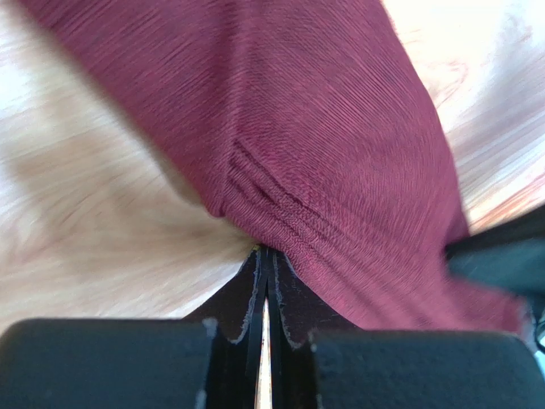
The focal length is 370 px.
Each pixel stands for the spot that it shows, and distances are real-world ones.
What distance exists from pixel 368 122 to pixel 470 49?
0.068 metres

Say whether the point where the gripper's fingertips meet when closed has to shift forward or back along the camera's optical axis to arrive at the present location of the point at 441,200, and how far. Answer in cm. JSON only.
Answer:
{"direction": "forward", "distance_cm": 4.6}

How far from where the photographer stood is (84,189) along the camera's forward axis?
11.1cm

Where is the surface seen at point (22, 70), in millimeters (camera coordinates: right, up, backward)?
(-64, 34, -93)

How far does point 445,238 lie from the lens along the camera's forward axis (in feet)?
0.664

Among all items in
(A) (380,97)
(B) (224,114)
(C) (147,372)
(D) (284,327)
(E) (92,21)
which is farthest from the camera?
(A) (380,97)

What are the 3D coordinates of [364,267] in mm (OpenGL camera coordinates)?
(45, -31, -182)

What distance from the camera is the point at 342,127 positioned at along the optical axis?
15.0 cm

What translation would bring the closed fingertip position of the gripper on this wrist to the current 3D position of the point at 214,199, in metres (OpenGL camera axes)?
(-0.019, 0.022, 0.017)

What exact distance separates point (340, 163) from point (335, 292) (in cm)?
6.3

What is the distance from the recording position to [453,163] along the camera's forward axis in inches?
7.73

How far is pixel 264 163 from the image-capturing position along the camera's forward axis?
0.137m

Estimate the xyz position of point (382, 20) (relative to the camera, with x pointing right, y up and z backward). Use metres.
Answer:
(0.042, 0.071, -0.142)

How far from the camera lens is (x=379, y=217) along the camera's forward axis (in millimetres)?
175

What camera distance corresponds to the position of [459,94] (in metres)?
0.180

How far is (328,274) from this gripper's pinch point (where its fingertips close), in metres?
0.038

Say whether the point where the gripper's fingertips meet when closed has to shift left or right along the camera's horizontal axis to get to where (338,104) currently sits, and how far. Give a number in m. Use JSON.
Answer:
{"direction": "right", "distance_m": 0.028}

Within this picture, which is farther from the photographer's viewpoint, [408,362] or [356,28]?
[356,28]

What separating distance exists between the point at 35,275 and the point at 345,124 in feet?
0.401

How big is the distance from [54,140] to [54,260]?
38 millimetres

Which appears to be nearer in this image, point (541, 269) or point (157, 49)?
point (157, 49)

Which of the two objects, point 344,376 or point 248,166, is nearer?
point 344,376

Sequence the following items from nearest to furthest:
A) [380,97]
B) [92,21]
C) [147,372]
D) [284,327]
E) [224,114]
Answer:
1. [147,372]
2. [284,327]
3. [92,21]
4. [224,114]
5. [380,97]

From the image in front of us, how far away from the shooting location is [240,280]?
0.104 metres

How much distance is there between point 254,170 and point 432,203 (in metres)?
0.105

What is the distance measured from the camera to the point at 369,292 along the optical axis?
0.626 ft

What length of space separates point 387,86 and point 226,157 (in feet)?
0.248
